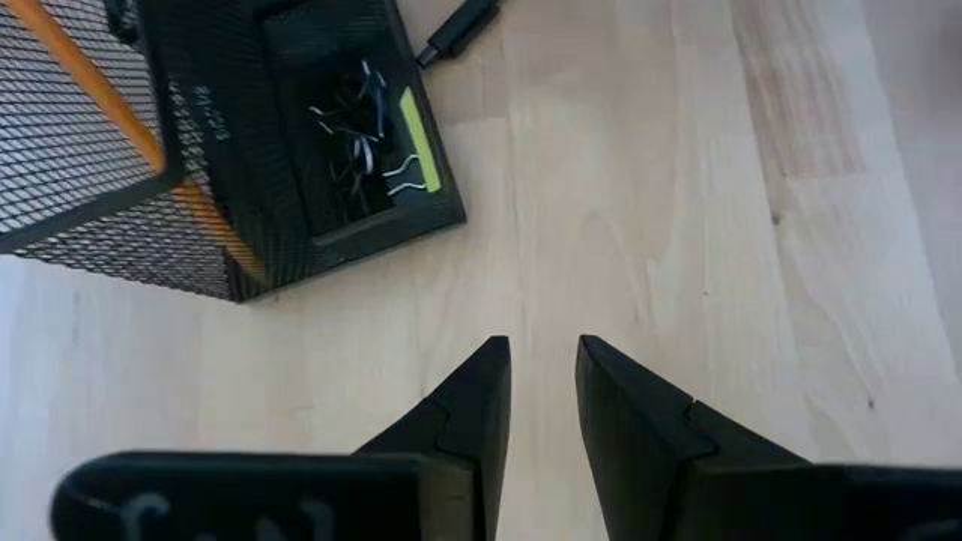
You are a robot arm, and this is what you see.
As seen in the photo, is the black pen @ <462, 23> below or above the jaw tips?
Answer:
Above
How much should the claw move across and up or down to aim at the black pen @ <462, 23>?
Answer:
Left: 21 mm / up: 87 mm
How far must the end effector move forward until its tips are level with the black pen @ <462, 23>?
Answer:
141 mm
